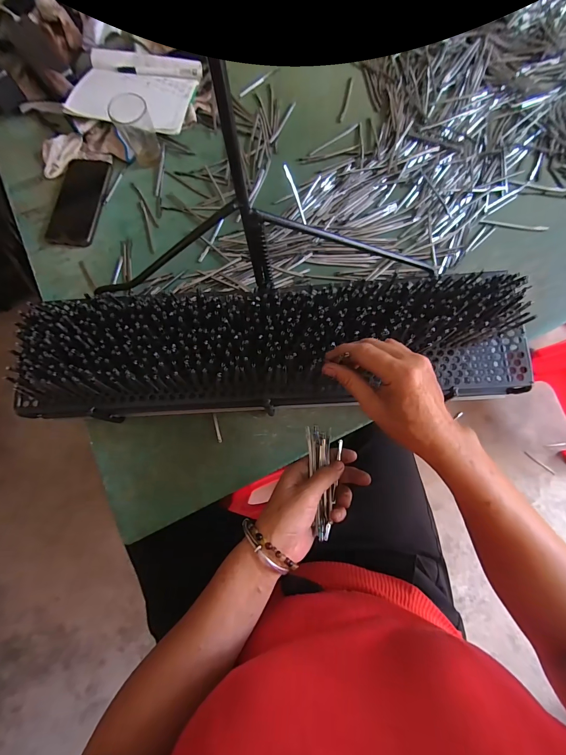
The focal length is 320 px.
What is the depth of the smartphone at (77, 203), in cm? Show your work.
Opposite edges: (92, 160), (66, 246)
True size across the line of sight: about 15.0 cm
Size in the image = sqrt((92 - 66)^2 + (246 - 160)^2) = 90 px
Distance = focal length * true size / size in the image = 320 * 15.0 / 90 = 53.3 cm
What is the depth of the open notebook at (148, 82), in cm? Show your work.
Opposite edges: (77, 82), (189, 105)
True size across the line of sight: about 20.1 cm
Size in the image = sqrt((189 - 77)^2 + (105 - 82)^2) = 114 px
Distance = focal length * true size / size in the image = 320 * 20.1 / 114 = 56.4 cm
